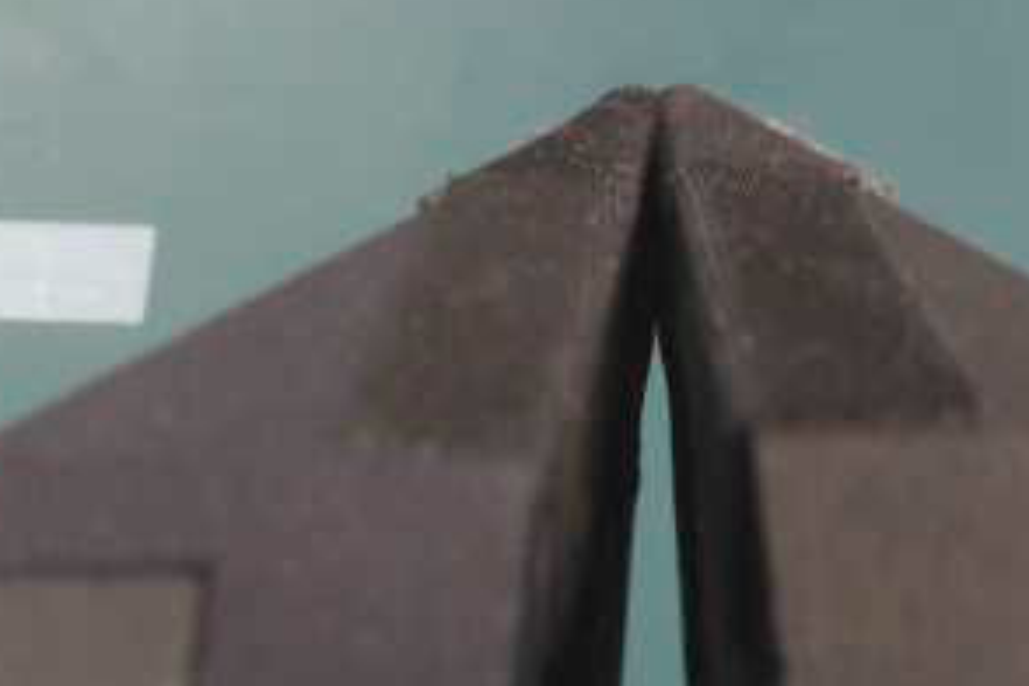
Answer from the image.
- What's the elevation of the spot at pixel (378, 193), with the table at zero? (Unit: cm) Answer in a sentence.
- Relative to the table, the height of the spot at pixel (378, 193) is 0.0 centimetres.
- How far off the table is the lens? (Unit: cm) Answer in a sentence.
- The camera is 26.1 centimetres above the table.
